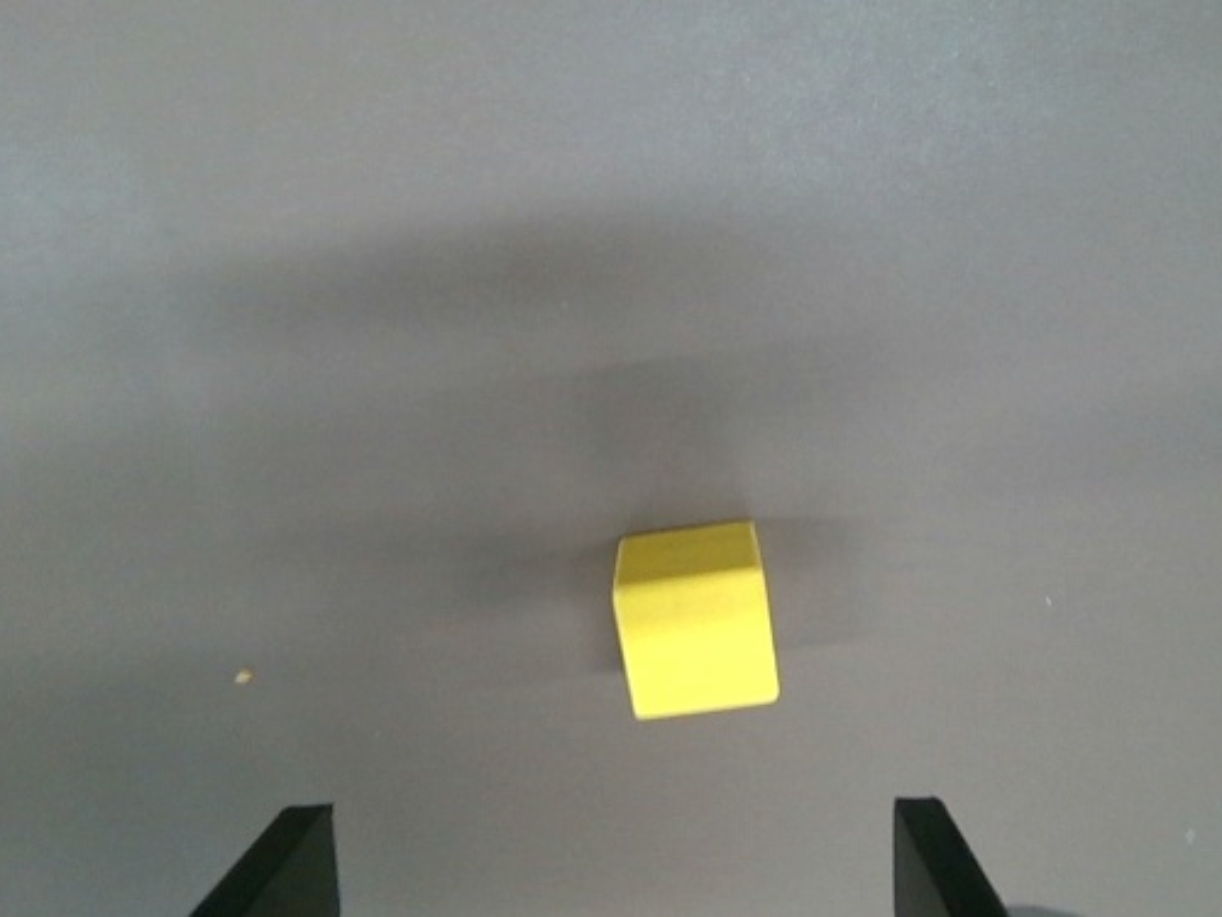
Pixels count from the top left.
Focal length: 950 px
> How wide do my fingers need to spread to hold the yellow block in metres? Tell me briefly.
Something like 0.052 m.
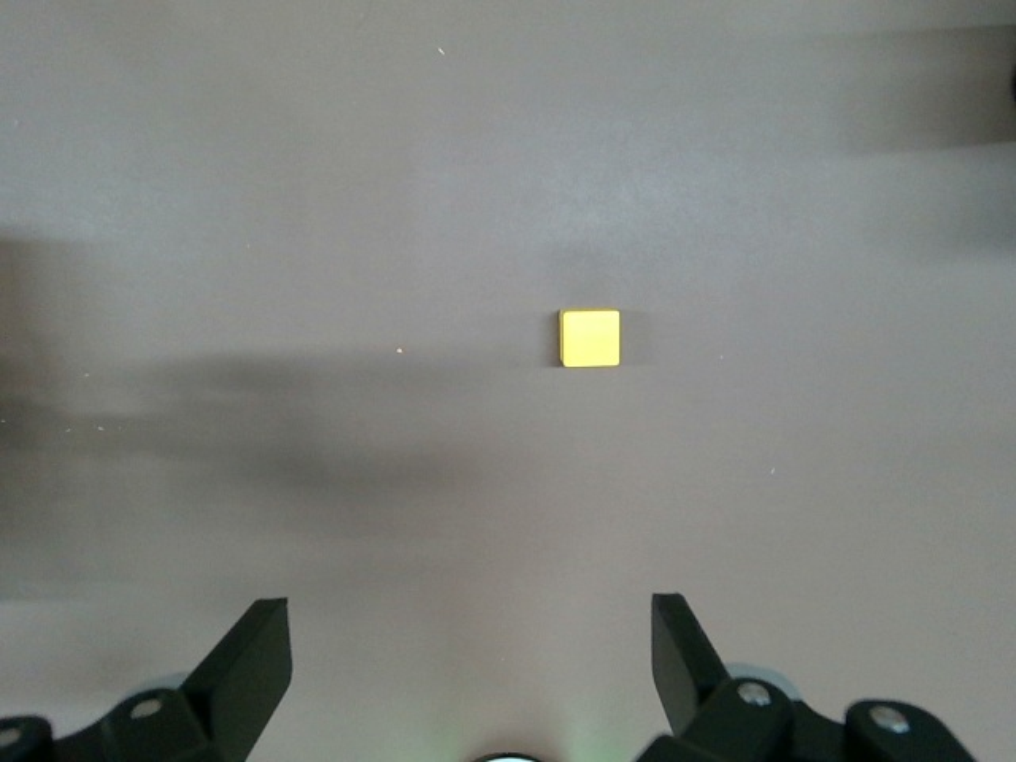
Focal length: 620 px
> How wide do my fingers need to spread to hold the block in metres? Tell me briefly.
Something like 0.056 m.
